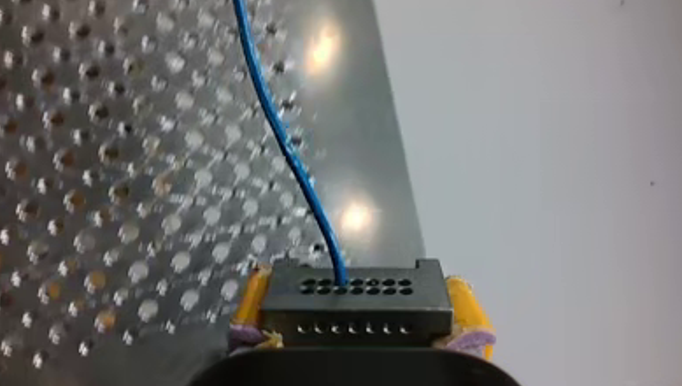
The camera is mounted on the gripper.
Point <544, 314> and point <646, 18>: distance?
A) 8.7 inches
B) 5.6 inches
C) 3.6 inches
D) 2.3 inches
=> A)
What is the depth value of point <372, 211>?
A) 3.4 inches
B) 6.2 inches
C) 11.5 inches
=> C)
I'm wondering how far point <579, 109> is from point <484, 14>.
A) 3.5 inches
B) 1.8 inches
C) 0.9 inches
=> A)
